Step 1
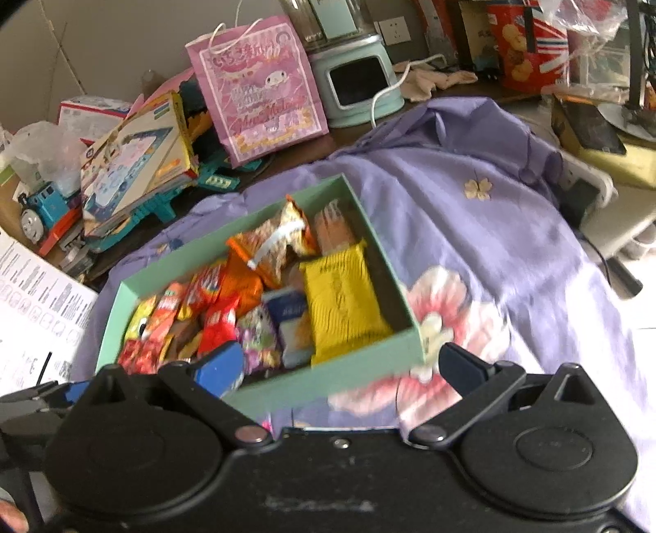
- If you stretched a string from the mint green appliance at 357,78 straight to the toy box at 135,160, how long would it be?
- 49.0 centimetres
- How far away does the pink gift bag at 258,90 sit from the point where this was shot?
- 46.2 centimetres
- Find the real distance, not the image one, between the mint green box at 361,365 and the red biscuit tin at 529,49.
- 67.1 centimetres
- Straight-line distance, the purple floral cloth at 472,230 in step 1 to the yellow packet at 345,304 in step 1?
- 17.2 centimetres
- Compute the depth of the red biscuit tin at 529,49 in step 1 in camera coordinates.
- 40.6 centimetres
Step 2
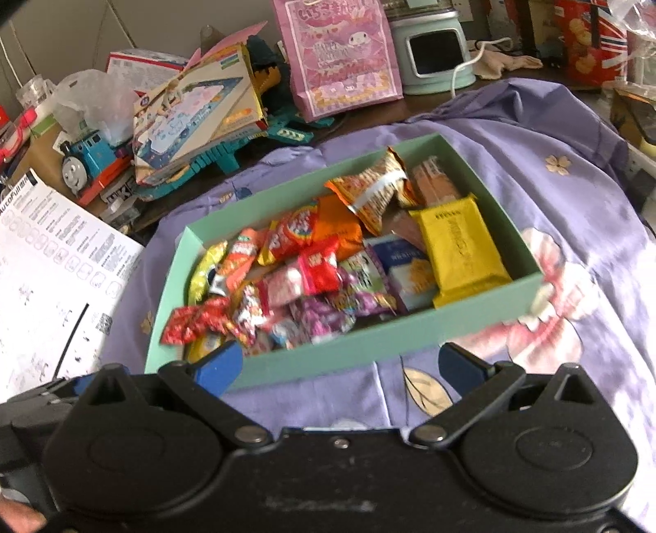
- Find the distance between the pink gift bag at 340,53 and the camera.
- 44.3 centimetres
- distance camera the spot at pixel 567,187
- 29.5 centimetres
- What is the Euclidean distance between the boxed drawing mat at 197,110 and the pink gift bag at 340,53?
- 30.9 centimetres
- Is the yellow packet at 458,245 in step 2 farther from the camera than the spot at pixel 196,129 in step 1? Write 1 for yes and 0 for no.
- 0
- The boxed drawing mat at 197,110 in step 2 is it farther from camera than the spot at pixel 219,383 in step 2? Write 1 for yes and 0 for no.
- 1
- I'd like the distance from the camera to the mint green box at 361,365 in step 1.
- 21.7 centimetres
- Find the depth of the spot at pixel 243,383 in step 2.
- 26.5 centimetres
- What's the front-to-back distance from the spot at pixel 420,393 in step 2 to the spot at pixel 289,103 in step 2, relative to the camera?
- 36.8 centimetres
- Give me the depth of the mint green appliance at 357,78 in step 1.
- 50.8 centimetres
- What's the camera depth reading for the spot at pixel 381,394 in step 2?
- 23.6 centimetres
